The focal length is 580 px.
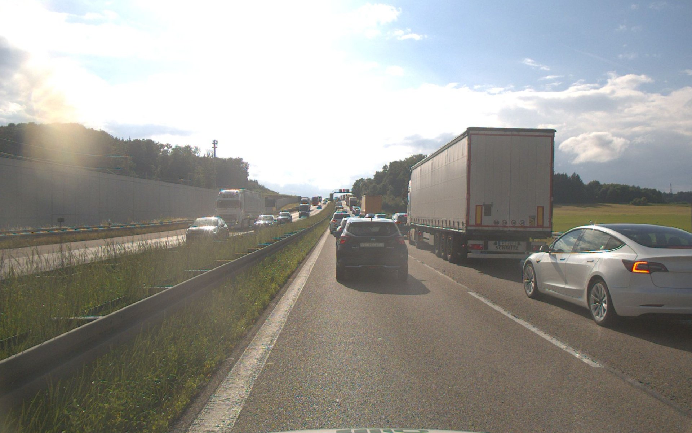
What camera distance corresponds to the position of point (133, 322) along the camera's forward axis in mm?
5200

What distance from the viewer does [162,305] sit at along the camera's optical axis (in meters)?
6.10

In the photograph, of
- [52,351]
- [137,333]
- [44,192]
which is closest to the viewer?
[52,351]

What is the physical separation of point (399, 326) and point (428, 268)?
374 inches

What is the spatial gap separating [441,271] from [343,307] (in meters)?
6.93

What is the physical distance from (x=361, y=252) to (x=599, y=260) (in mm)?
6003

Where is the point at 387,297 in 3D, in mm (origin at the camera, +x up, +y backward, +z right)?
(-1527, -10983, 674)

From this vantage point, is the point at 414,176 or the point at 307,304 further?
the point at 414,176

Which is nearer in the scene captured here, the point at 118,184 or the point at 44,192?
the point at 44,192

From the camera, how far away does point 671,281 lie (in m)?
7.77

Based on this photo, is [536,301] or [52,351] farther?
[536,301]

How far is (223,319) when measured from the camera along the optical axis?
719 centimetres

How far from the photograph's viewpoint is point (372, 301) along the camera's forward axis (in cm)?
1058

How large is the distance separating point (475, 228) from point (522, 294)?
17.1 feet

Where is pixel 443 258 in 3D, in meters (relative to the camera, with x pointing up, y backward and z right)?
(-1.59, -21.12, 3.31)

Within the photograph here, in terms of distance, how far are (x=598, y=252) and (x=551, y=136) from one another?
8.83m

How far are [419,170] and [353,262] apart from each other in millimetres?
15055

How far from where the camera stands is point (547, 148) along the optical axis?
675 inches

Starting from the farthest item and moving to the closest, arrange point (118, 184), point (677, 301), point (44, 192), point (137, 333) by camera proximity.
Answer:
point (118, 184), point (44, 192), point (677, 301), point (137, 333)

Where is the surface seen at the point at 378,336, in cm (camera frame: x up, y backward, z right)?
(-150, -741, 34)

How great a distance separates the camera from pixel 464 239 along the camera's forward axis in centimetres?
1939

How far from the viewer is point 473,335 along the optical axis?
769cm

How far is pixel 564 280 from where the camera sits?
9.91 m
